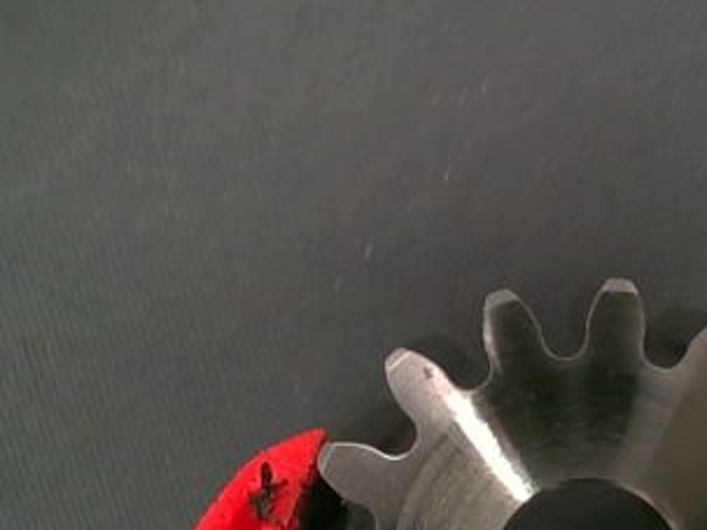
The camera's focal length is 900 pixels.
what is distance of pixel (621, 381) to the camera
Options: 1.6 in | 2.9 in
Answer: 2.9 in
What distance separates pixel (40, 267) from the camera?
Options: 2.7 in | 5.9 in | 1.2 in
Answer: 5.9 in
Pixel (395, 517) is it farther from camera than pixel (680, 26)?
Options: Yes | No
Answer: No
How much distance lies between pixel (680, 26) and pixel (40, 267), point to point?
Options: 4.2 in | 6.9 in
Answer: 4.2 in
